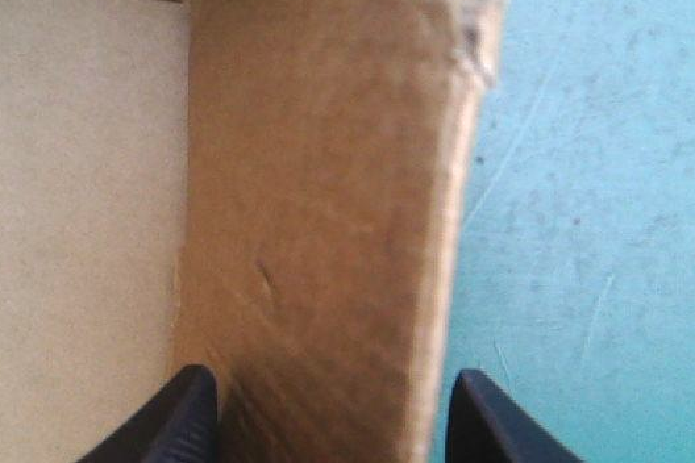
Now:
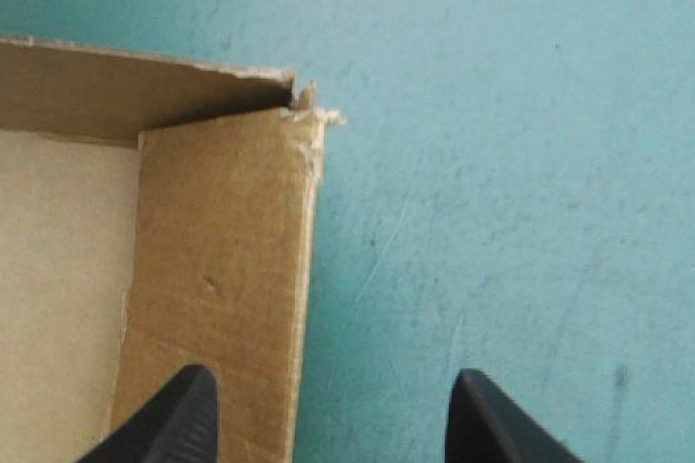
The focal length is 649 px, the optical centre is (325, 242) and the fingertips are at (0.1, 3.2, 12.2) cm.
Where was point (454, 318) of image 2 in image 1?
[600, 281]
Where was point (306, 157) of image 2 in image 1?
[456, 14]
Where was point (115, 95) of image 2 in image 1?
out of view
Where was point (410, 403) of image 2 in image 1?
[520, 402]
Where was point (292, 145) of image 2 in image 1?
out of view
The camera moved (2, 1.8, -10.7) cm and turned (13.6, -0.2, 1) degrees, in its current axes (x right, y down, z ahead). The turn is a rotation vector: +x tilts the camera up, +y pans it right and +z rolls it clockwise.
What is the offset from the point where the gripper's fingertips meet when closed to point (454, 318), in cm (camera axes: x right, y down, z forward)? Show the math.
In image 1: (600, 281)
Lens distortion: small
Without the rotation = (600, 281) rotated by (-13.6, 0.2, -1) degrees = (617, 436)
Shift in x = 617 - 454 = 163 px
Pixels from centre = 617 - 325 = 292 px
Depth = (focal length * move right - pixels from centre * move ahead) / shift = (649 * 2 - 292 * (-10.7)) / 163 = (1298 - (-3124.4)) / 163 = 4422.4 / 163 = 27.1 cm
Right of the camera = (x - centre x) * depth / focal length = (454 - 325) * 27.1 / 649 = 5.4 cm
Down from the camera = (y - centre y) * depth / focal length = (318 - 242) * 27.1 / 649 = 3.2 cm
Offset = (right, down, depth) - fingertips = (5.4, 3.2, 27.1) - (0.1, 3.2, 12.2) = (5.3, 0.0, 14.9) cm
Between the fingers? no
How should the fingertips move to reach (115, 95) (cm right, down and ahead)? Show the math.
In image 1: out of view, so can't triangulate
Depth ~ 20.8 cm
Right of the camera = (x - centre x) * depth / focal length = (115 - 325) * 20.8 / 649 = -6.7 cm
Down from the camera = (y - centre y) * depth / focal length = (95 - 242) * 20.8 / 649 = -4.7 cm
Offset = (right, down, depth) - fingertips = (-6.7, -4.7, 20.8) - (0.1, 3.2, 12.2) = (-6.8, -7.9, 8.6) cm
Between the fingers? no
